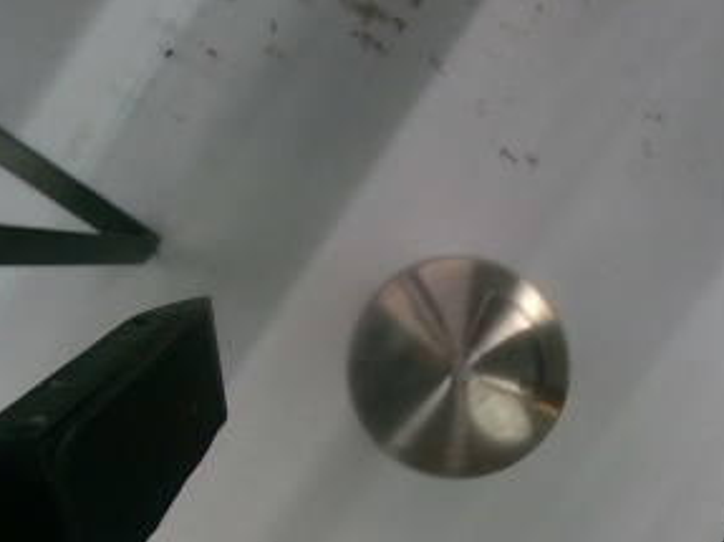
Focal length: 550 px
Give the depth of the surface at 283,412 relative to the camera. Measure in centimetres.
29.4
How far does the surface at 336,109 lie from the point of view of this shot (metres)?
0.291
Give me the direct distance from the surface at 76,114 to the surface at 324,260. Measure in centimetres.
15.2
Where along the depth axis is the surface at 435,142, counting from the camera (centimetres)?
28.6
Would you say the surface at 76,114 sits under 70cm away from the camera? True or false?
true
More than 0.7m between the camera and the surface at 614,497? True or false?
false
